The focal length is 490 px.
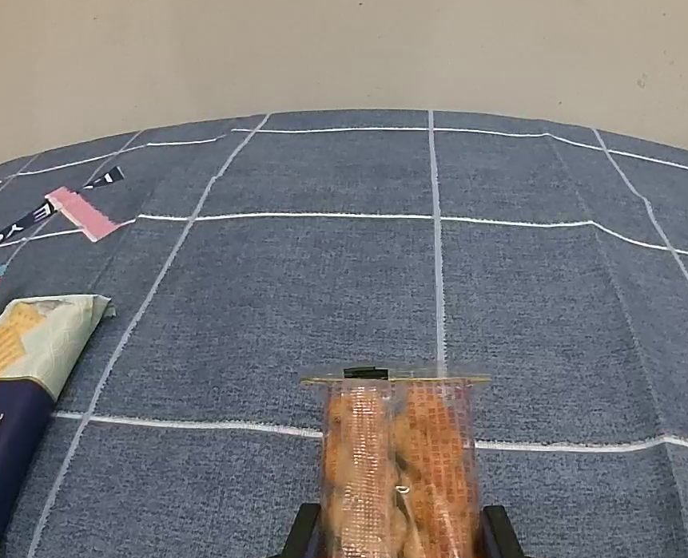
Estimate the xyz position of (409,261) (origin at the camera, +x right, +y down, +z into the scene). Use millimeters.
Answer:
(28, -8, 209)

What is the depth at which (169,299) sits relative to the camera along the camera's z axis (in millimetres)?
204

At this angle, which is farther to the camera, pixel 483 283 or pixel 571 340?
pixel 483 283

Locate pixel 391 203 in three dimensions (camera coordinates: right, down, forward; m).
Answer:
(0.024, -0.039, 0.250)

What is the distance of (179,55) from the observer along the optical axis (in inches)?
14.54

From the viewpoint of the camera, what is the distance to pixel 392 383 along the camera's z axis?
0.129 m

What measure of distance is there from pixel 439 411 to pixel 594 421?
5.9 cm

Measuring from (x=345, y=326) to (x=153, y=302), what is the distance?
3.43 inches

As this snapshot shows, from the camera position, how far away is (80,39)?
36.5 centimetres

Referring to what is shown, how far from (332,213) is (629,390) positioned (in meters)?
0.158

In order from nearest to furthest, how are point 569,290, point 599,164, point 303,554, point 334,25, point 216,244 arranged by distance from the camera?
1. point 303,554
2. point 569,290
3. point 216,244
4. point 599,164
5. point 334,25

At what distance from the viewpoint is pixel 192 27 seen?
35.5 cm

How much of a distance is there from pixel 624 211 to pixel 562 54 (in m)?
0.154

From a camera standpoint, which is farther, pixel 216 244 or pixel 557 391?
pixel 216 244

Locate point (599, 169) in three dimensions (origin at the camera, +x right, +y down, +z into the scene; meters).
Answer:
(0.159, -0.078, 0.283)

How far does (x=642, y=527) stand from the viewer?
10.7 centimetres

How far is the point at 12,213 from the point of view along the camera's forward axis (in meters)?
0.320

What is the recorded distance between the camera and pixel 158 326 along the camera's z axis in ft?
0.627

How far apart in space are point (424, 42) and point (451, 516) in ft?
1.104

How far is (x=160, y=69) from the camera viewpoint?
37.7 cm

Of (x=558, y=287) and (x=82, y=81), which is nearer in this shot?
(x=558, y=287)

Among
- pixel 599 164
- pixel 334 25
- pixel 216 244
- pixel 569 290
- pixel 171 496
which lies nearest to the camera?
pixel 171 496
